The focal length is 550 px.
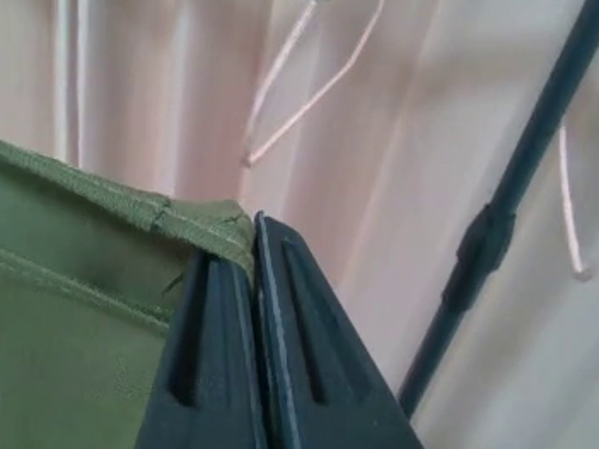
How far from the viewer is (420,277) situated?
831 millimetres

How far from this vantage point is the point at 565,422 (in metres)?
0.882

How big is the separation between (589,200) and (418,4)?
310 mm

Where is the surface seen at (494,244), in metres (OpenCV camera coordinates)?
(0.143, 0.016, 0.442)

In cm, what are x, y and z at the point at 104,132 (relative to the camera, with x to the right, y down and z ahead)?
(-30.3, -14.5, 84.5)

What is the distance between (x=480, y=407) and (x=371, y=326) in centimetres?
20.1

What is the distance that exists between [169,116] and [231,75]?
134mm

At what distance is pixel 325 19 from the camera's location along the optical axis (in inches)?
27.27

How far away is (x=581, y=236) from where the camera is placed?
0.751 meters

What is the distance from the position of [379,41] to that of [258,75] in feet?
0.513

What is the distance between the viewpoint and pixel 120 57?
77.3 centimetres

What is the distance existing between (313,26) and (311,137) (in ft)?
0.467

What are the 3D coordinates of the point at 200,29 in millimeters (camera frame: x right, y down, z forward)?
(-129, -253, 728)

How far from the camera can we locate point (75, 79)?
0.830 meters

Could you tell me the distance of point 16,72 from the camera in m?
0.828

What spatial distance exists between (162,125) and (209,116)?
9.5 cm

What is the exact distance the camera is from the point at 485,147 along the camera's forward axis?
0.717 metres

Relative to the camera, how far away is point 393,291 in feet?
2.803
